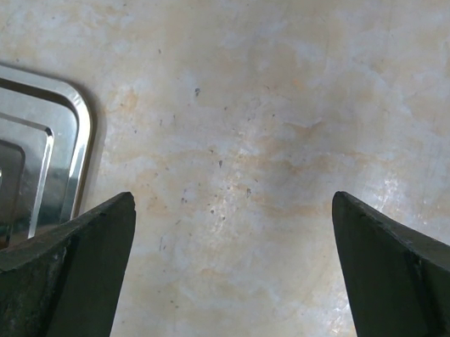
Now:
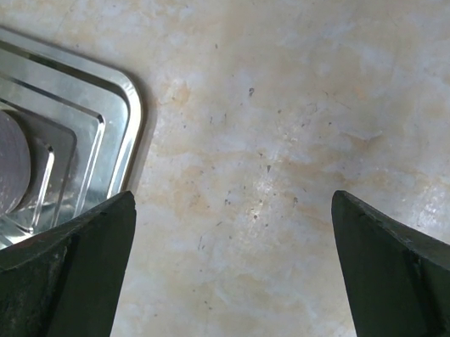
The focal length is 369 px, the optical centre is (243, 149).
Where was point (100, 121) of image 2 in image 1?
[48, 134]
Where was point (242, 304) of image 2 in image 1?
[207, 298]
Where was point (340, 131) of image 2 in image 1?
[283, 121]
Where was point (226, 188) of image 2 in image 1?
[181, 187]
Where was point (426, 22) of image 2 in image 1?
[350, 16]
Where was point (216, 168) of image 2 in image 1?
[169, 169]
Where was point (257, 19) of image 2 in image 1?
[197, 22]
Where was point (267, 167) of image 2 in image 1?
[219, 162]
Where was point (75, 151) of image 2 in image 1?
[24, 167]
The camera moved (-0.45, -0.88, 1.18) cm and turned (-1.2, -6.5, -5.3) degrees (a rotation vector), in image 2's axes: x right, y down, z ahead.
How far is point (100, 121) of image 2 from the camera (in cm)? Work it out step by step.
Same point in image 1: (48, 134)
Lens distortion: small
Corrected for the turn = (48, 134) rotated by (1.2, 6.5, 5.3) degrees = (101, 112)
Parallax in y = 112 − 121 = -9 px, too small to triangulate
Depth ≈ 31.0 cm
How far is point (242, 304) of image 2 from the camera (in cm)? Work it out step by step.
Same point in image 1: (207, 298)
Lens distortion: small
Corrected for the turn = (207, 298) rotated by (1.2, 6.5, 5.3) degrees = (236, 286)
Parallax in y = 286 − 304 = -18 px
Pixels from centre = 286 − 149 = 137 px
Depth = (focal length × move down − pixels from centre × move ahead) / parallax = (369 × (-0.88) − 137 × 1.18) / (-18) = (-324.72 − 161.66) / (-18) = -486.38 / (-18) = 27.0 cm
